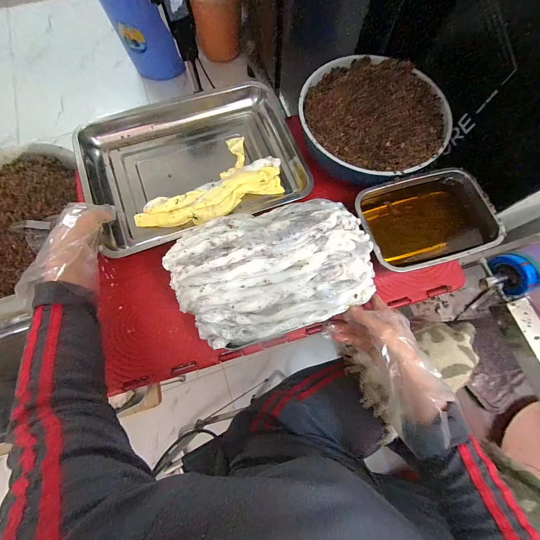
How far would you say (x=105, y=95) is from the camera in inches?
45.04

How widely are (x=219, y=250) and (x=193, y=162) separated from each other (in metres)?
0.285

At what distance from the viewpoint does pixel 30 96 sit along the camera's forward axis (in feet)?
3.646

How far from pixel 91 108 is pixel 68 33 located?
440 millimetres

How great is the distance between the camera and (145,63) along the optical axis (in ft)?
3.579

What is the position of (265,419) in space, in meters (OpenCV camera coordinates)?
(-0.008, 0.257, 0.422)

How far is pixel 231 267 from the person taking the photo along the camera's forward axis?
318 millimetres

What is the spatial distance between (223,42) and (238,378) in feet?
4.491

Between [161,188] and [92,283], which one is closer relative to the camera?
[92,283]

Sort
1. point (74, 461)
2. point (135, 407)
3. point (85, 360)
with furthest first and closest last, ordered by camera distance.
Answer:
point (135, 407) > point (85, 360) > point (74, 461)

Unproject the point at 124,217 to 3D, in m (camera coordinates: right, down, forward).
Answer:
(-0.264, -0.095, 0.445)

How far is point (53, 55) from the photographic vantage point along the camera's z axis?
117.3cm

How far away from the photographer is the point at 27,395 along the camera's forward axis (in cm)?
25.8

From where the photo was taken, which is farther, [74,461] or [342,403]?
[342,403]

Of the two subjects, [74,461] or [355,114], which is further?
[355,114]

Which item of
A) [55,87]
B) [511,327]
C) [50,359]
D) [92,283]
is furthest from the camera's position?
[55,87]

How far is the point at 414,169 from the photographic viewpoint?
401mm

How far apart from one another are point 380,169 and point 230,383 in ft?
2.470

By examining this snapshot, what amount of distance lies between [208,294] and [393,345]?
0.249m

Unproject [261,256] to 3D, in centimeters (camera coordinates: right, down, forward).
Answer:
(-1.1, -1.7, 32.2)

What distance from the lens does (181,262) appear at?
0.323 metres

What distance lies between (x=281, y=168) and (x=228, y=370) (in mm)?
662

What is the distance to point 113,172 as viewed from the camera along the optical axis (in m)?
0.466
